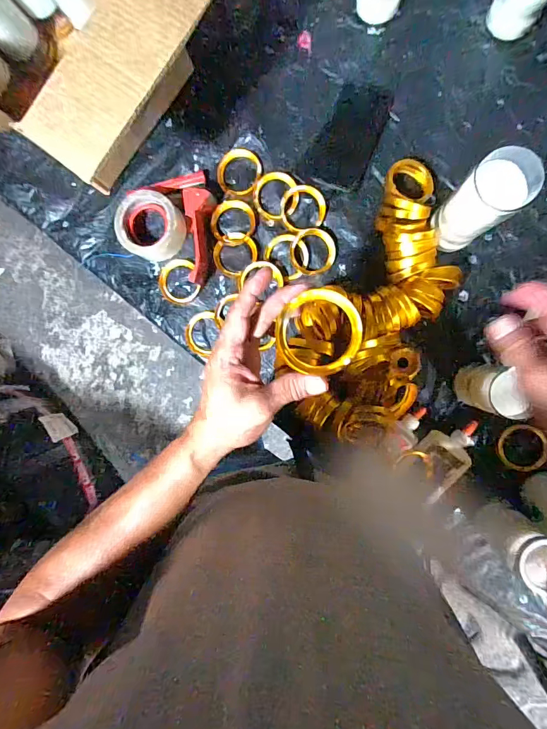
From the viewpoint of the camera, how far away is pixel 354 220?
2.000 ft

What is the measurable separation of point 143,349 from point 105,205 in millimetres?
770

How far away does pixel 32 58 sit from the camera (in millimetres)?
634

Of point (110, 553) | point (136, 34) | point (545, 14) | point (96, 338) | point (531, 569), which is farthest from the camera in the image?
point (96, 338)

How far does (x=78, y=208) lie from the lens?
2.229ft

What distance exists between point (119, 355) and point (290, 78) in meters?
1.067

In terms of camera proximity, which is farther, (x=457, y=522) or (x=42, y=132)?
(x=457, y=522)

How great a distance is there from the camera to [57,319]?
1.413 metres

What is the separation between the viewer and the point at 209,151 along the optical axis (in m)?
0.631

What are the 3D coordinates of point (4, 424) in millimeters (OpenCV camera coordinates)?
(-790, 175, 1133)

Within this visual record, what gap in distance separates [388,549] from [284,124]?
68.1 cm

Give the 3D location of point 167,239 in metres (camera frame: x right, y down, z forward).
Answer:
(-0.171, -0.200, 0.619)

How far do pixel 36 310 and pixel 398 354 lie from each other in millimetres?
1344

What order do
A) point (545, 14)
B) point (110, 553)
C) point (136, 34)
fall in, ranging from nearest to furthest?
point (110, 553) → point (136, 34) → point (545, 14)

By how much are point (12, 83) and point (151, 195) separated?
0.318 metres

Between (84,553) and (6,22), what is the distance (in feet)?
2.481

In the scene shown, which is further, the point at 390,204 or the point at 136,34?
the point at 390,204

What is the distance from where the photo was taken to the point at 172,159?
2.113ft

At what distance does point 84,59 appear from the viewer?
1.433 feet

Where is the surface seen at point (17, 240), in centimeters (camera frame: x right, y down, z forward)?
(-92.1, -44.6, 139.0)

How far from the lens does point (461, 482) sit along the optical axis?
62.8cm

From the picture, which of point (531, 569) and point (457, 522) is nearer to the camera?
point (531, 569)

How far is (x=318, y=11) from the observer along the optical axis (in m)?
0.609
